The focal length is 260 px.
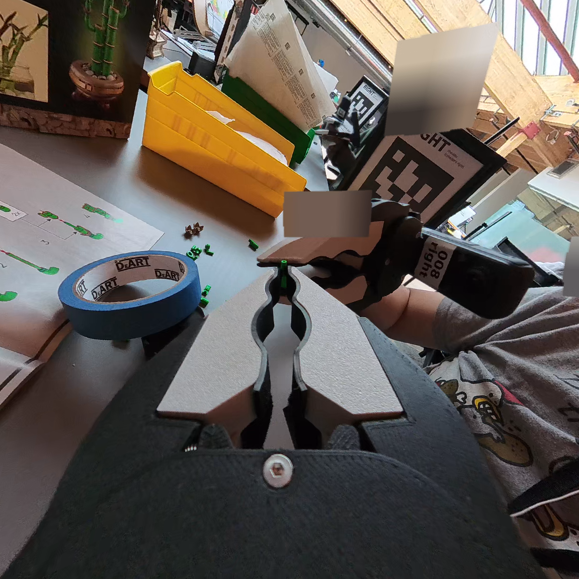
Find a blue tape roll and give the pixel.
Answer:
(129,294)

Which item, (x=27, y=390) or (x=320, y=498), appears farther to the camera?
(x=27, y=390)

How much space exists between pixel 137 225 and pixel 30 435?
22.8cm

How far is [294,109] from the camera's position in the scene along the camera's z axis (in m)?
0.70

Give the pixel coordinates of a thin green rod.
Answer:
(283, 278)

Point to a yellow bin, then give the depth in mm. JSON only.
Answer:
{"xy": [218, 146], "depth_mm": 427}

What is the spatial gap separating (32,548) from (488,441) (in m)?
0.36

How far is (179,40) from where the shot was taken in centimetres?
105.0

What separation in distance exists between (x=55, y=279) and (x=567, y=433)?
1.548 feet

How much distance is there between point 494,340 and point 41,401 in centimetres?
45.4

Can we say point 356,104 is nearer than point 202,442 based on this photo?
No

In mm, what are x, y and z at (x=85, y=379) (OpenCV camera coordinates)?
(-144, 63, 178)

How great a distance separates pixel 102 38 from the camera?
0.30m

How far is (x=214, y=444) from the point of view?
0.06 meters

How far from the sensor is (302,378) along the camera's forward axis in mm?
73

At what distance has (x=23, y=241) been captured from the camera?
0.700ft

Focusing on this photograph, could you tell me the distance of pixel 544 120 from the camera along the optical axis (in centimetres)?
485.5

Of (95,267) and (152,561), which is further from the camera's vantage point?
(95,267)

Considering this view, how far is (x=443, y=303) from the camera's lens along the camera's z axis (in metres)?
0.40

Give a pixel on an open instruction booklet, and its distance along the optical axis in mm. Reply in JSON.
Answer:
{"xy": [30, 252], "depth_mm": 211}

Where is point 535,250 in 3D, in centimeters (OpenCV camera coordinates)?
(419.1, -66.8, 443.3)
